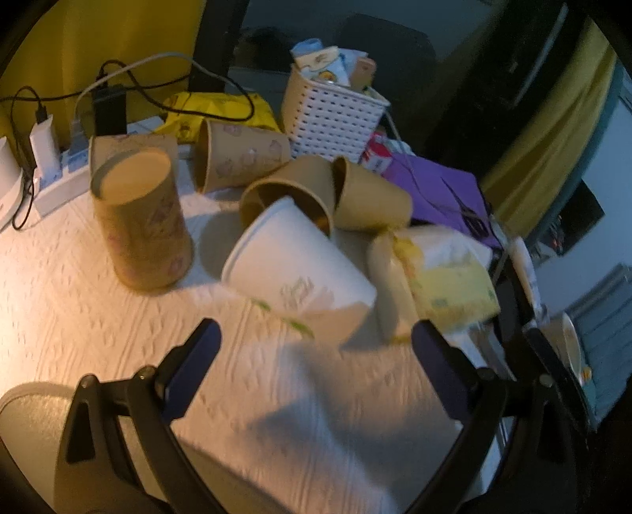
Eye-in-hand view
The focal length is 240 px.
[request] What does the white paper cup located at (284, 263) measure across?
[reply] Approx. 2.2 in.
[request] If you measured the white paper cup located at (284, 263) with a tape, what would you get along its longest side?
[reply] Approx. 3.3 in.
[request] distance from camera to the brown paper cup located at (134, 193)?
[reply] Approx. 3.7 in.
